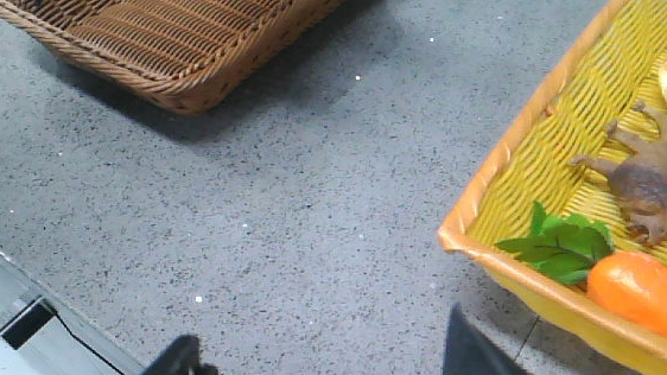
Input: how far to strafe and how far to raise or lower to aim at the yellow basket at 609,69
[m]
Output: Right 0.209 meters, up 0.018 meters.
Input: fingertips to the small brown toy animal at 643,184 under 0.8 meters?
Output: Yes.
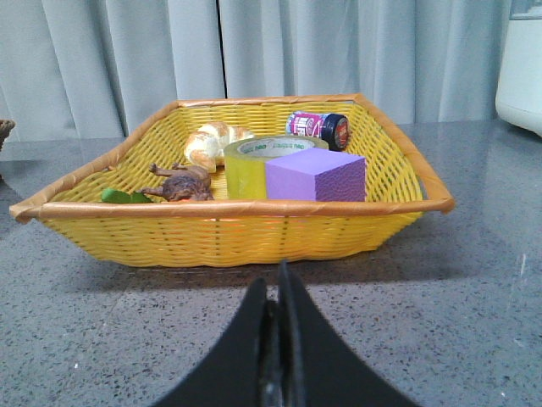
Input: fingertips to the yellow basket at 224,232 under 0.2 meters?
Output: Yes.
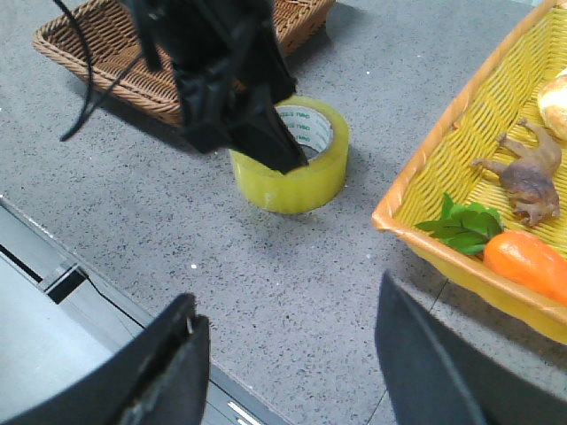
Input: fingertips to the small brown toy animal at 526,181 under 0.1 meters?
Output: No.
